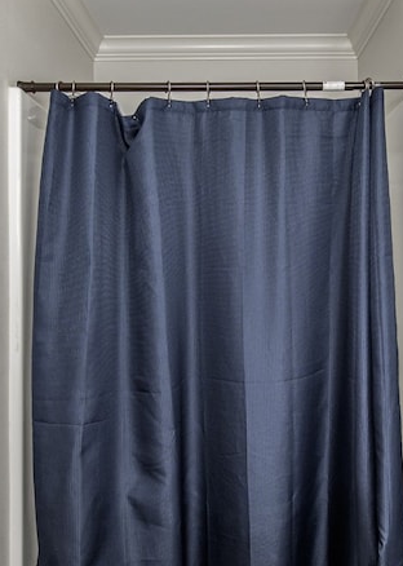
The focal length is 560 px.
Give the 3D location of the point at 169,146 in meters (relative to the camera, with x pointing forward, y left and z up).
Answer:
(1.60, 0.09, 0.37)

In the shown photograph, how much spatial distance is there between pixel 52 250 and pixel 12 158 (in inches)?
10.7

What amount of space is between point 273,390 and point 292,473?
0.24 m

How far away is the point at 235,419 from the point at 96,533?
1.61 feet

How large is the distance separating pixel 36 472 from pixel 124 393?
31 centimetres

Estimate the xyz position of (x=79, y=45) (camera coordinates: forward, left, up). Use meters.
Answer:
(2.23, 0.47, 0.90)

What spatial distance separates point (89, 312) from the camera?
152cm

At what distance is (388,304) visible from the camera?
1492 millimetres

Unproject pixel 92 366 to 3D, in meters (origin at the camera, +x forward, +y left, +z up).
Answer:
(1.52, 0.29, -0.23)

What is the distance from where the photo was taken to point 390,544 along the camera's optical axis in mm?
1451

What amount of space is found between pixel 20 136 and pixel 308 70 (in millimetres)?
1420

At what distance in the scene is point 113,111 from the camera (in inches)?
63.6

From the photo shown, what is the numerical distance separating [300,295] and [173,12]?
1259mm

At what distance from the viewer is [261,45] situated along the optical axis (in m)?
2.42

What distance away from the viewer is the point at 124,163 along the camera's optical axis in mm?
1613

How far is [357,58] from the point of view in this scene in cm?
243

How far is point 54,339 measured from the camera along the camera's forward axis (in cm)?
151

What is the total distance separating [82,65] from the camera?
229 cm
